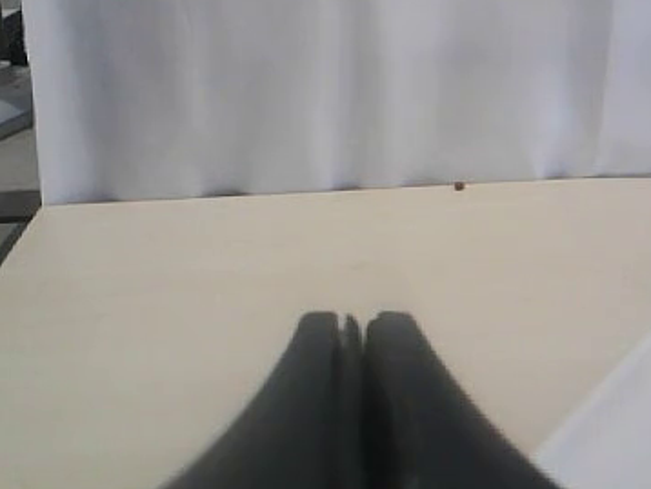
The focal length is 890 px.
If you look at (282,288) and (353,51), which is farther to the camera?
(353,51)

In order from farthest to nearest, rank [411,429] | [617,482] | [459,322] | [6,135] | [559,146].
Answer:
[6,135]
[559,146]
[459,322]
[617,482]
[411,429]

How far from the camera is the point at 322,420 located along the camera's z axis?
88mm

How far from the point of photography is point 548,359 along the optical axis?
486 mm

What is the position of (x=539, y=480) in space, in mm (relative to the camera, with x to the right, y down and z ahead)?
(19, 20, 79)

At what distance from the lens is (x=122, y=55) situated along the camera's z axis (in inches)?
25.63

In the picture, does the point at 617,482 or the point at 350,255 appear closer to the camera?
the point at 617,482

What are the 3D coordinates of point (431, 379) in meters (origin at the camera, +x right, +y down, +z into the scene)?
(0.012, 0.015, 0.098)

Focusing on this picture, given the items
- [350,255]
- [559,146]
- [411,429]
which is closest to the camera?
[411,429]

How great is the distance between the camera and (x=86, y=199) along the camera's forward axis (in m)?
0.71

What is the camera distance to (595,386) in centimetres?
46.3

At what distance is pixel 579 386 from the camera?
464 mm

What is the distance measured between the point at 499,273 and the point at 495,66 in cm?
17.1

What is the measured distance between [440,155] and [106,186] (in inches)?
10.30

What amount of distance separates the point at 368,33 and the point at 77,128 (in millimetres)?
231

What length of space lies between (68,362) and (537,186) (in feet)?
1.17

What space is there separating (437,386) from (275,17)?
568mm

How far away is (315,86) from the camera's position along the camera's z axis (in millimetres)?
659

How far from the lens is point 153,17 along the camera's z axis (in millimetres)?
636

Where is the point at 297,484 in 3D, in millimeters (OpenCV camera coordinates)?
(-2, 20, 75)

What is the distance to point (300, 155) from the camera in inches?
27.11

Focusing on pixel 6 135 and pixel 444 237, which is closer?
pixel 444 237

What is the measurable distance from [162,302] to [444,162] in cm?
24.6
